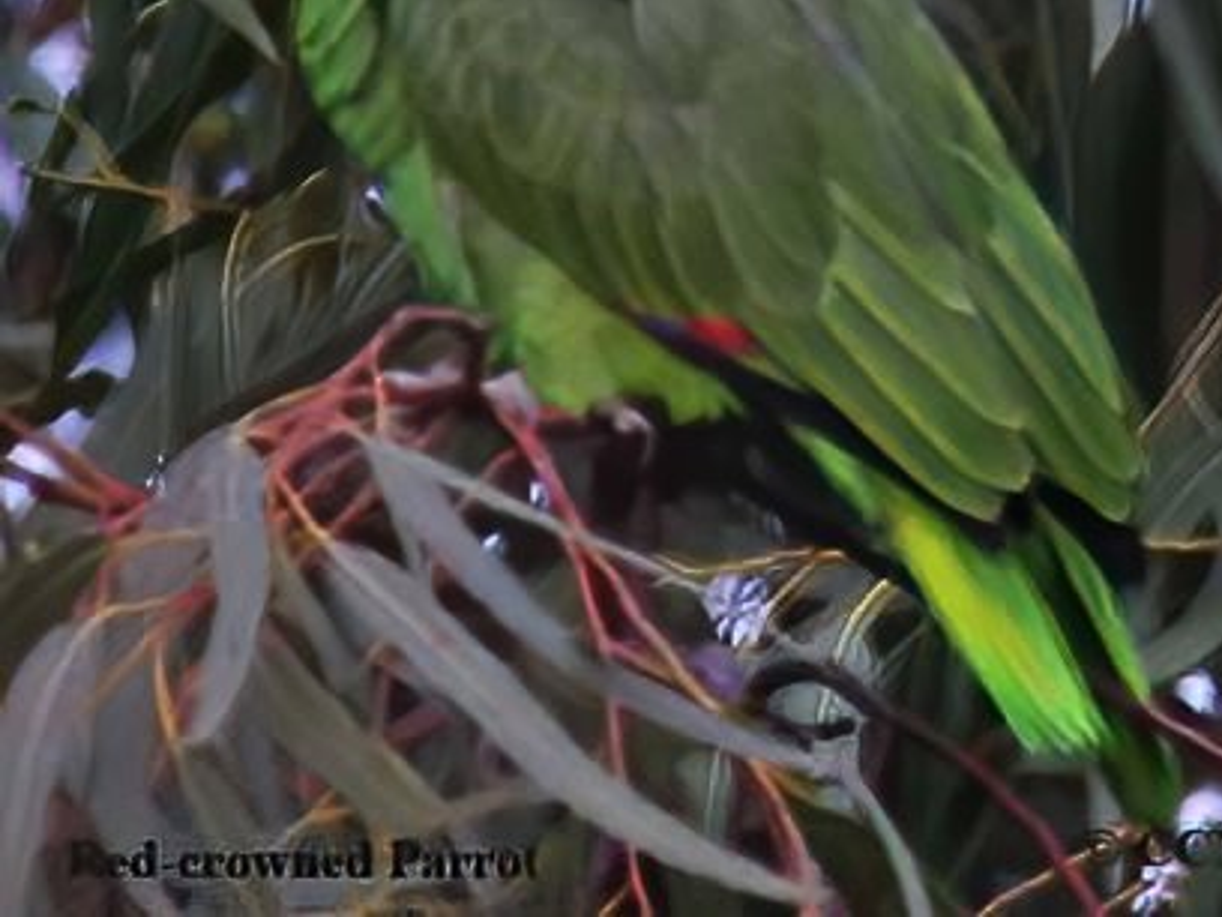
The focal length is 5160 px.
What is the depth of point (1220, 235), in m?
1.268
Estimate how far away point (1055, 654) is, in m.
1.158
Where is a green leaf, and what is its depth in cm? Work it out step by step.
Pixel: (537, 621)
Edge pixels: (366, 451), (801, 771)
Apparent span = sqrt((801 - 366)^2 + (771 - 451)^2) = 540 px
Physical span: about 11.7 cm
Distance = focal length * physical span / apparent span = 5160 * 11.7 / 540 = 111.8 cm
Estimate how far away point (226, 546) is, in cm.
111.1
